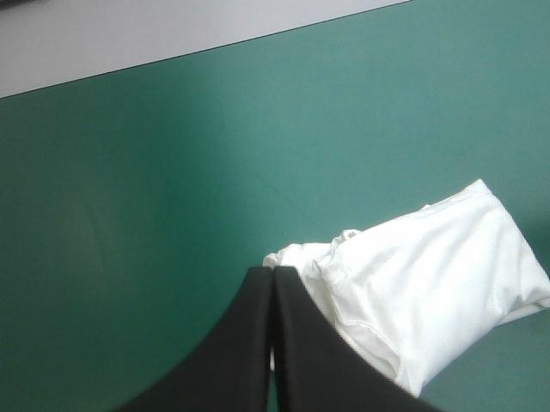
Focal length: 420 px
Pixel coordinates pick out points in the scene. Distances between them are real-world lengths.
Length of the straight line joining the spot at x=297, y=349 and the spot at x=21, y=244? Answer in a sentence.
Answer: The distance of the spot at x=297, y=349 from the spot at x=21, y=244 is about 51.1cm.
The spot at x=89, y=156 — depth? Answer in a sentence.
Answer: The spot at x=89, y=156 is at a depth of 54.3cm.
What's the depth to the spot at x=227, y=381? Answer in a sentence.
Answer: Measured from the camera, the spot at x=227, y=381 is 6.6cm away.
